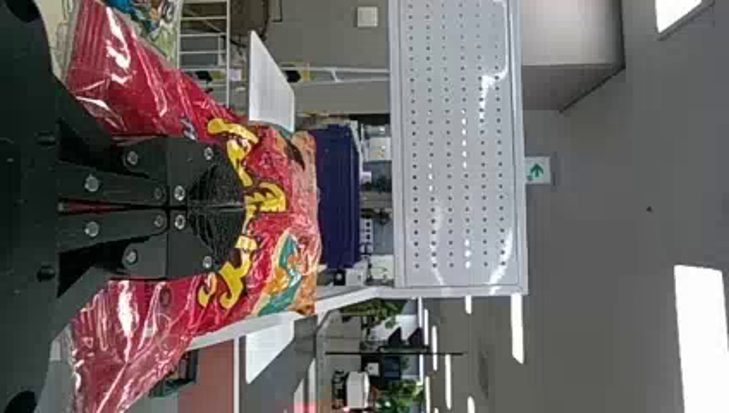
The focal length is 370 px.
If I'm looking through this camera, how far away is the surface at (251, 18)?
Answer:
163.6 centimetres or so.
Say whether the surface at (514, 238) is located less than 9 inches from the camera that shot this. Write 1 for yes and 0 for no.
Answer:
0
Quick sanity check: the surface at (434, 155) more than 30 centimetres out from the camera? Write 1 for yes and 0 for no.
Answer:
1
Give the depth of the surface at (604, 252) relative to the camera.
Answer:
243.2 centimetres.
